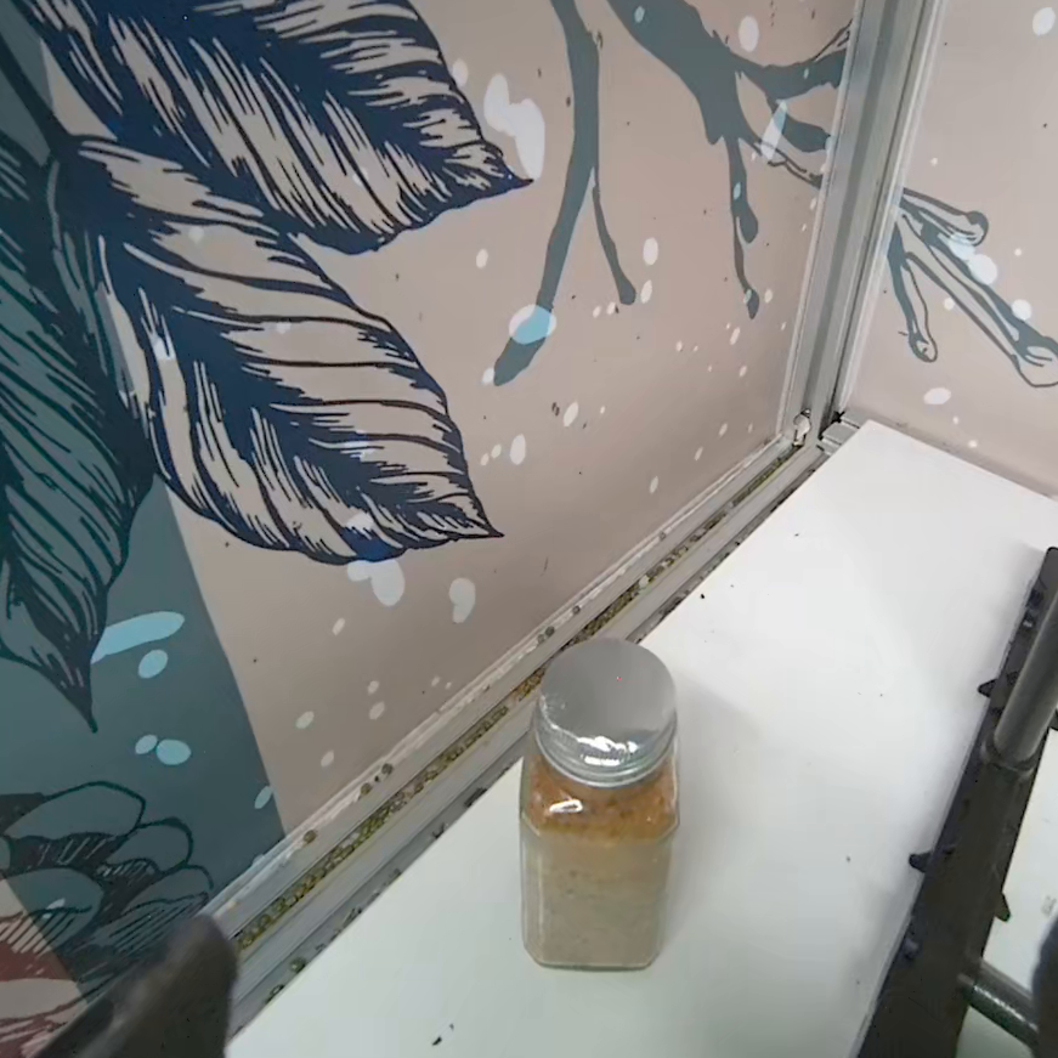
### What does the spice jar measure across? Answer in cm. Tell me briefly.
The estimated width of the spice jar is 4.9 centimeters.

### Give the depth of the spice jar relative to the camera. Answer in cm. Tell me briefly.
From the viewpoint of this photo, the spice jar is 24.5 centimeters away.

